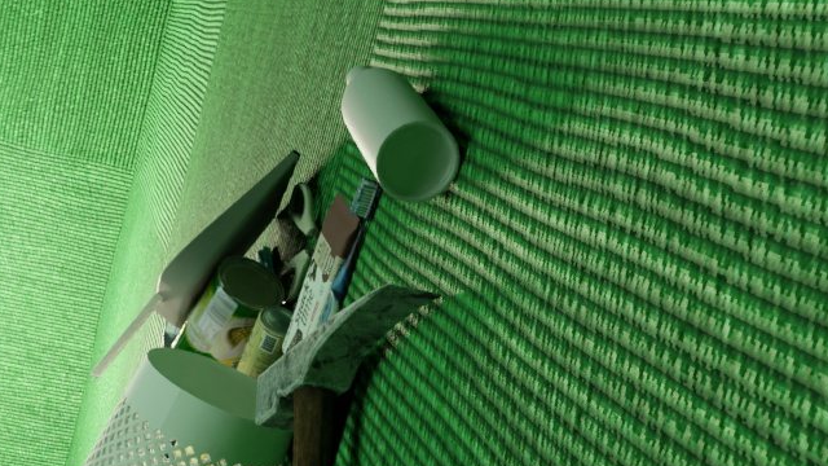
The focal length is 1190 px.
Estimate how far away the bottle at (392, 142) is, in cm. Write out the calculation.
Endpoints: (354, 68), (439, 194)
True size ≈ 10.2 cm
Apparent size = √((439 − 354)² + (194 − 68)²) = 152 px
Distance = focal length × true size ÷ apparent size = 1190 × 10.2 ÷ 152 = 79.9 cm
